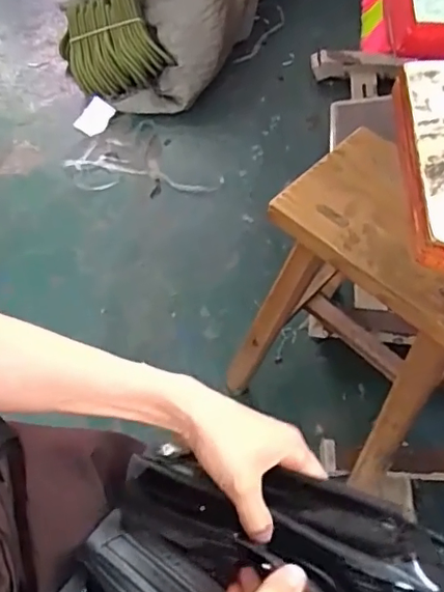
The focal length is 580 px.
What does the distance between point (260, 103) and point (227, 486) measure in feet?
4.139

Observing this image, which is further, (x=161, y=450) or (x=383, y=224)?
(x=383, y=224)

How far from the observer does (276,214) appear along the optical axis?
28.58 inches

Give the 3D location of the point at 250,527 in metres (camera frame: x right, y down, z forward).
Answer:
(0.019, 0.155, 0.392)

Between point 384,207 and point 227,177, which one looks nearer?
point 384,207

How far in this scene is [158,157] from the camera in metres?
1.398

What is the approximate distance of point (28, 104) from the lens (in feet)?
5.121

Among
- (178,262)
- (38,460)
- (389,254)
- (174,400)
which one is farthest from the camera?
(178,262)

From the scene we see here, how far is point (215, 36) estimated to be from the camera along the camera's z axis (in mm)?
1384

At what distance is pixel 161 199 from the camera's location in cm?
134.4

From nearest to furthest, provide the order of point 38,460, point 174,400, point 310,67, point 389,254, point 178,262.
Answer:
point 174,400 → point 38,460 → point 389,254 → point 178,262 → point 310,67

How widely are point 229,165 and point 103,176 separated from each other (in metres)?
0.310

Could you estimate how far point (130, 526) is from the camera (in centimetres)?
42.6

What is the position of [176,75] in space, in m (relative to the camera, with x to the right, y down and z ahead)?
(-0.114, -0.552, 1.430)

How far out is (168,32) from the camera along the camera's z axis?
138.8 cm

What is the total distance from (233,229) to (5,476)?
3.010 ft

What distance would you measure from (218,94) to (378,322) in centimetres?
75.6

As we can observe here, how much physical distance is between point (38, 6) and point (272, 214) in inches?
53.90

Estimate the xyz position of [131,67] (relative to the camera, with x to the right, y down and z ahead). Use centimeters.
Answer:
(-23.0, -57.5, 143.4)

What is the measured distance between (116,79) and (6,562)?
4.262 feet

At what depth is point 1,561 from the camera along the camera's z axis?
1.255ft

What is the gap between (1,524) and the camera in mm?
412

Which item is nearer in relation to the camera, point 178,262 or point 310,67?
point 178,262
